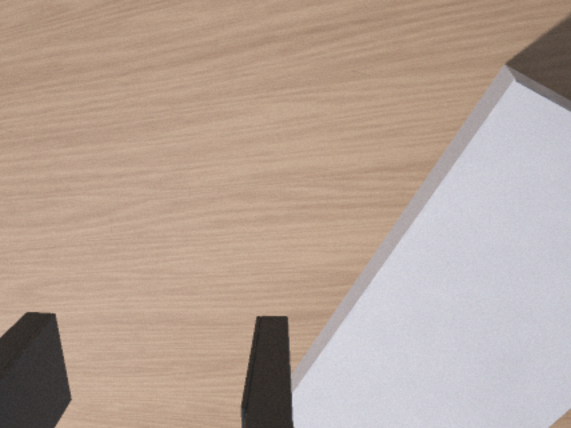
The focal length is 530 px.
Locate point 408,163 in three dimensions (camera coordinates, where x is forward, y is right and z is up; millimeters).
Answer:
(236, 56, 23)

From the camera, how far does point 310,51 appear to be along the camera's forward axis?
0.224 metres

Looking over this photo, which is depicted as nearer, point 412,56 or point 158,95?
point 412,56

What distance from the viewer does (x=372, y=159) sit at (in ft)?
0.786

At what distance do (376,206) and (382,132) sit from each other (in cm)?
3.6

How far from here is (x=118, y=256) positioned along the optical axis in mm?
300

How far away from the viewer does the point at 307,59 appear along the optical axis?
0.742ft

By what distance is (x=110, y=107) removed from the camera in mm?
259

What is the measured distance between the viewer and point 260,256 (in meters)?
0.277

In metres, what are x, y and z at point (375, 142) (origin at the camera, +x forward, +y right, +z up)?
(0.236, 0.041, 0.033)

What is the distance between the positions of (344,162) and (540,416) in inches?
5.93

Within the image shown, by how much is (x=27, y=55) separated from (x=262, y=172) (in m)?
0.128

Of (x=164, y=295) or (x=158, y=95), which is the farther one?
(x=164, y=295)

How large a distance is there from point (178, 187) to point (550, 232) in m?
0.174

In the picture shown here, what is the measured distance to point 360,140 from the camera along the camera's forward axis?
237 millimetres

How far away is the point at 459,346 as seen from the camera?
0.239 m

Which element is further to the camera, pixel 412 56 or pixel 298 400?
pixel 298 400

